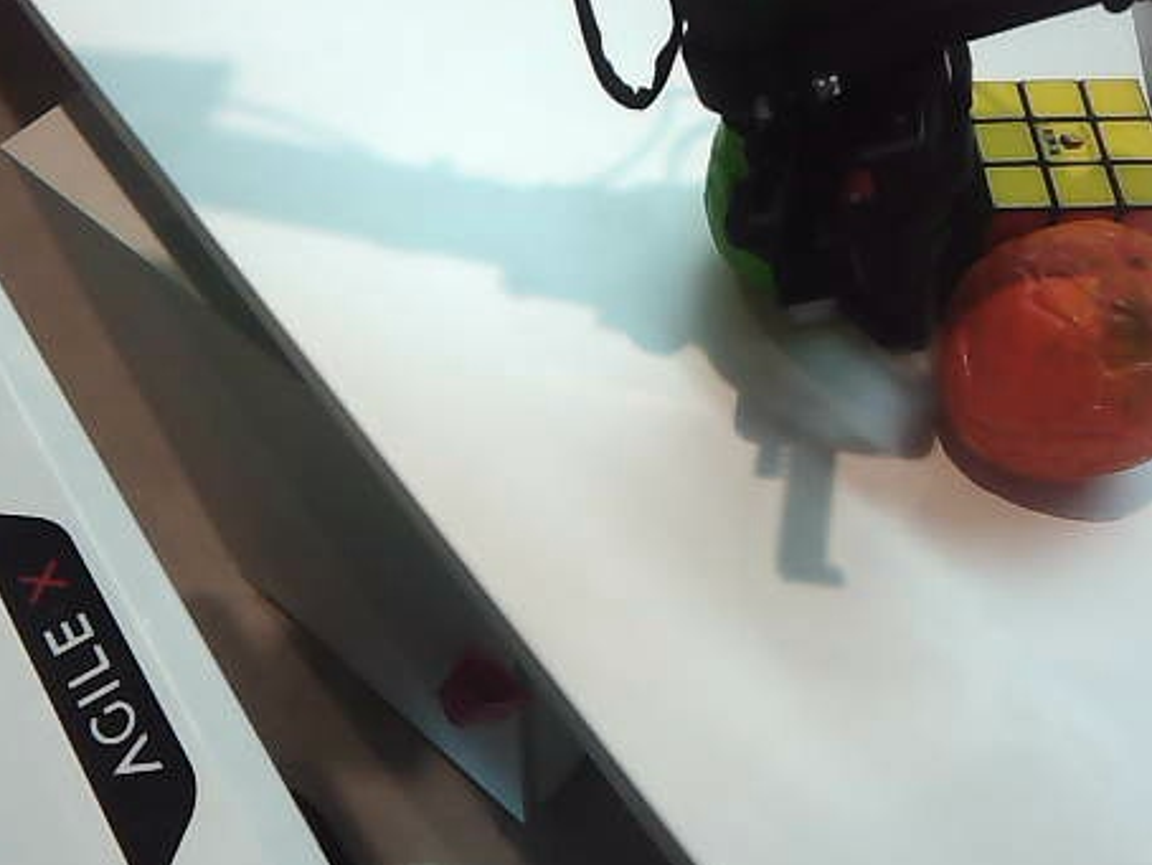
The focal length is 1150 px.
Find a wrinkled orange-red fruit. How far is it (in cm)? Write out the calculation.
Pixel: (1077, 343)
Opposite edges: (1037, 477), (1114, 224)
Apparent size = √((1114 − 1037)² + (477 − 224)²) = 264 px
Actual size ≈ 7.4 cm
Distance from the camera = focal length × actual size ÷ apparent size = 1150 × 7.4 ÷ 264 = 32.2 cm
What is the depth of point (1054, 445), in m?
0.330
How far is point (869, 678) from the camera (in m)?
0.337
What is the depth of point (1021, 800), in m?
0.317
